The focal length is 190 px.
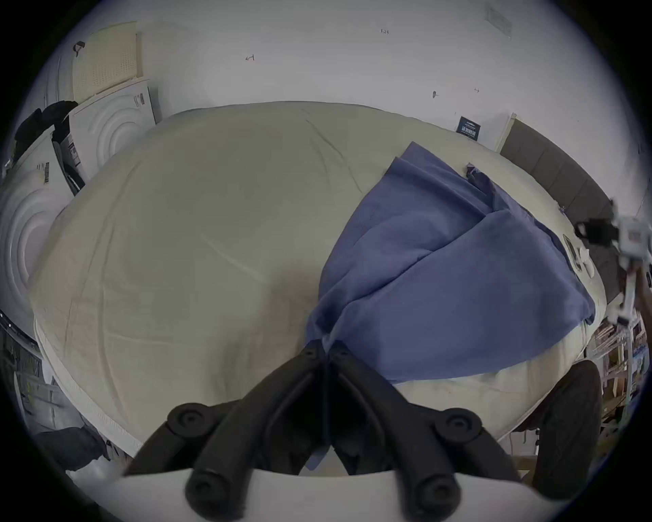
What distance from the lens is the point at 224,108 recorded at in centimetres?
61.2

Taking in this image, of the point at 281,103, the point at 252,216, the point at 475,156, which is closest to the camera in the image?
the point at 252,216

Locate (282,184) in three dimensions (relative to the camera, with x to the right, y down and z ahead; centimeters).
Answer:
(-5.3, -9.3, 21.7)

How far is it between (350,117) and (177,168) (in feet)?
1.652

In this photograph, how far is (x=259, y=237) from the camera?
0.169 m

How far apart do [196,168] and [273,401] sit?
331mm

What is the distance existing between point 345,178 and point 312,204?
0.235 ft

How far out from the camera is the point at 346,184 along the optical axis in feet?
0.749

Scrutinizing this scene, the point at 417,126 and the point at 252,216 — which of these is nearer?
the point at 252,216

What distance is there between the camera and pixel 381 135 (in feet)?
1.277

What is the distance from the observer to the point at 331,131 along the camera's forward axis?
0.362 m

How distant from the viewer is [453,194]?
0.220 meters

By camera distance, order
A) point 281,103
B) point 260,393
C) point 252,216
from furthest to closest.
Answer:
1. point 281,103
2. point 252,216
3. point 260,393

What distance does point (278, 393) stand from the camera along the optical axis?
6.4 cm

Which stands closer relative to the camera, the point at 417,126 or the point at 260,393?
the point at 260,393

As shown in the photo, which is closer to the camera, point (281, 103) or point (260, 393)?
point (260, 393)

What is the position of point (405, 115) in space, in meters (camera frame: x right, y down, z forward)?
(0.427, -0.795, 0.794)

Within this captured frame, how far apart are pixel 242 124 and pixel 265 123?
6.2 cm

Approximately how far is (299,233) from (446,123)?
48.55 inches

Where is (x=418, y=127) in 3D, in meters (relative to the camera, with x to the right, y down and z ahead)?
(0.367, -0.536, 0.588)

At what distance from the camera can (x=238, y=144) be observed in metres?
0.291

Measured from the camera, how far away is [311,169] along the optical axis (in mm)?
242

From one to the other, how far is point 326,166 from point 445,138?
2.140 ft
